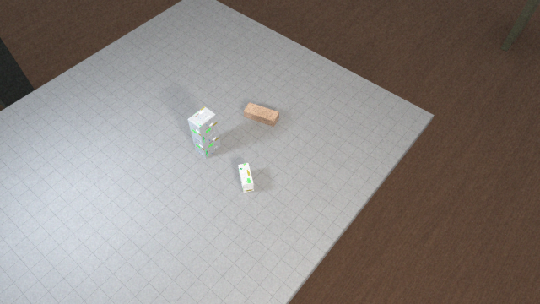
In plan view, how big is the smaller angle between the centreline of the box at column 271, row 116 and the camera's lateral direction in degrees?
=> approximately 24°
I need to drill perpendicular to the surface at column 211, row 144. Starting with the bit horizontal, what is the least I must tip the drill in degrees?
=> approximately 0°
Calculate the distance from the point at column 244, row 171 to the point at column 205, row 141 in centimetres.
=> approximately 12.8 cm
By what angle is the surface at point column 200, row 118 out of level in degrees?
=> approximately 1°
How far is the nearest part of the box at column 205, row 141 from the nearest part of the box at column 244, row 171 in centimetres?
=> approximately 9.8 cm
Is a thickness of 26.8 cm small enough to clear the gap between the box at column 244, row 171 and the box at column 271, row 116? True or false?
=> false
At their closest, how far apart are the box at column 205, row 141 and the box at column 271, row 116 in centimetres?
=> approximately 11.8 cm
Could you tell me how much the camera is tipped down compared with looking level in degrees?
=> approximately 54°
